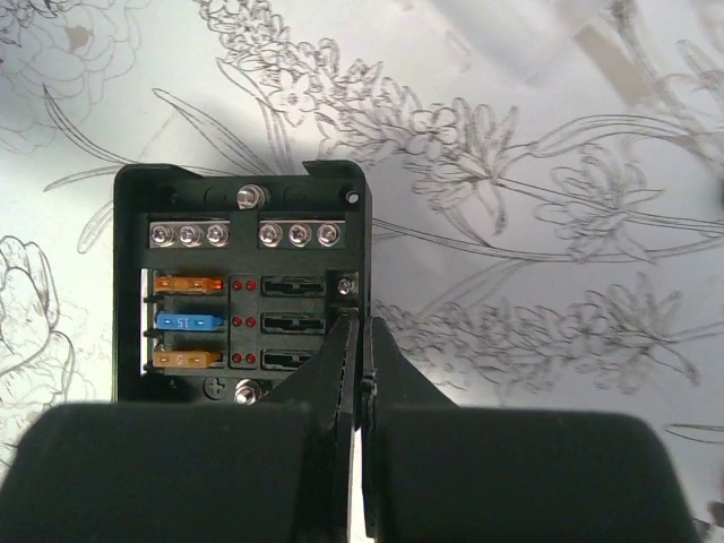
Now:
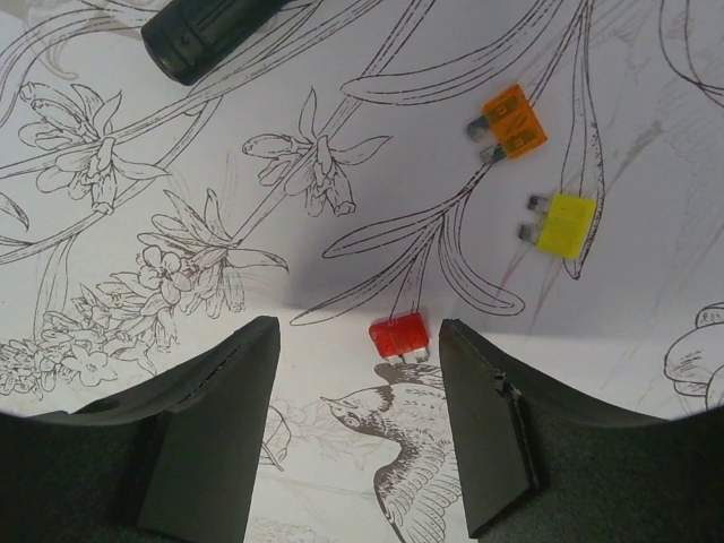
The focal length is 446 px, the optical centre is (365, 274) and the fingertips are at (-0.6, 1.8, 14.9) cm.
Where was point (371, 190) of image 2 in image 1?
out of view
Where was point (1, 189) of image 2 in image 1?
[504, 197]
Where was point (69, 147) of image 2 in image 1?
[587, 200]
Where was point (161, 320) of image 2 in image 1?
[550, 364]
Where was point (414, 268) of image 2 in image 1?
out of view
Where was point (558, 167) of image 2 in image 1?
out of view
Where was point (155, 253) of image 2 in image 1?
[590, 311]
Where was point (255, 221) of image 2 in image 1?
[698, 334]
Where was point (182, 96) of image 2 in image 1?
[710, 220]
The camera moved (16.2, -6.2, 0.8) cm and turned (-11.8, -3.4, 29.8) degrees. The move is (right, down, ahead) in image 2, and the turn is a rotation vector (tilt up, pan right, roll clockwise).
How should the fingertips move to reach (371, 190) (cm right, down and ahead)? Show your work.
In image 1: out of view, so can't triangulate
Depth ≈ 14.3 cm
Right of the camera = (x - centre x) * depth / focal length = (371 - 365) * 14.3 / 446 = 0.2 cm
Down from the camera = (y - centre y) * depth / focal length = (190 - 274) * 14.3 / 446 = -2.7 cm
From the fingertips = (right, down, depth) - fingertips = (0.2, -2.7, 14.3) - (-0.6, 1.8, 14.9) = (0.8, -4.5, -0.6) cm
Is that point where the fingertips would close? no
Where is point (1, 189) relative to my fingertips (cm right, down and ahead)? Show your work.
In image 1: (504, 197)
Lens distortion: small
With the camera's turn undone = (504, 197) rotated by (11.8, 3.4, -29.8) degrees = (457, 26)
Parallax in x = 457 - 1 = 456 px
Pixels from centre = 457 - 365 = 92 px
Depth = (focal length * move right - pixels from centre * move ahead) / parallax = (446 * 16.2 - 92 * 0.8) / 456 = (7225.2 - 73.6) / 456 = 7151.6 / 456 = 15.7 cm
Right of the camera ≈ -13.0 cm
Down from the camera ≈ -3.0 cm
From the fingertips = (right, down, depth) - fingertips = (-13.0, -3.0, 15.7) - (-0.6, 1.8, 14.9) = (-12.4, -4.8, 0.8) cm
Is that point where the fingertips would close? no
